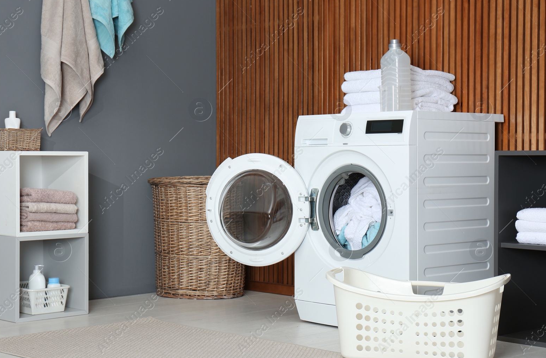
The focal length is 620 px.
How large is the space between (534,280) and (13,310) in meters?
2.36

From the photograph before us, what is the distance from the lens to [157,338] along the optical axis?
101 inches

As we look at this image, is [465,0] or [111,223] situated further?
[111,223]

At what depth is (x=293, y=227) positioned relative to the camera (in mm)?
2813

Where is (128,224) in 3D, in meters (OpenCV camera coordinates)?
(-0.87, 0.27, 3.71)

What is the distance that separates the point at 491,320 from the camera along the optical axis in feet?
6.90

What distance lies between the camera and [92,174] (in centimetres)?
355

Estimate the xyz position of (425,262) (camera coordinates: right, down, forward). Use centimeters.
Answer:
(62, 34, 252)

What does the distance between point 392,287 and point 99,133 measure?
2.01m

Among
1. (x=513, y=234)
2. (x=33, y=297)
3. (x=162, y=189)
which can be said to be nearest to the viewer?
(x=513, y=234)

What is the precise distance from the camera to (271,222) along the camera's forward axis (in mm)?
2957

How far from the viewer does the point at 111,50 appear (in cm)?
352

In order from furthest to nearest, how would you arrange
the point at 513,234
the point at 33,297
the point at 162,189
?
the point at 162,189, the point at 33,297, the point at 513,234

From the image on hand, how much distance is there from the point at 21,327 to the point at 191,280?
103 centimetres

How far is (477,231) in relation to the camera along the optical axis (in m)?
2.70

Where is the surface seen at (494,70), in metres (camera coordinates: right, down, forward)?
(1.02, -0.50, 2.85)

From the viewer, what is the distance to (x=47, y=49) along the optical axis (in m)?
3.27

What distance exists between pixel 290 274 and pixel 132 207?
104 cm

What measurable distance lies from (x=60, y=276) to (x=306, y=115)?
62.2 inches

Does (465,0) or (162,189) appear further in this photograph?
(162,189)

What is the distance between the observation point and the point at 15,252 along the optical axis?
2.89 m

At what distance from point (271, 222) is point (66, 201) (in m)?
1.04

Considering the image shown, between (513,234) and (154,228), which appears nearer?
(513,234)
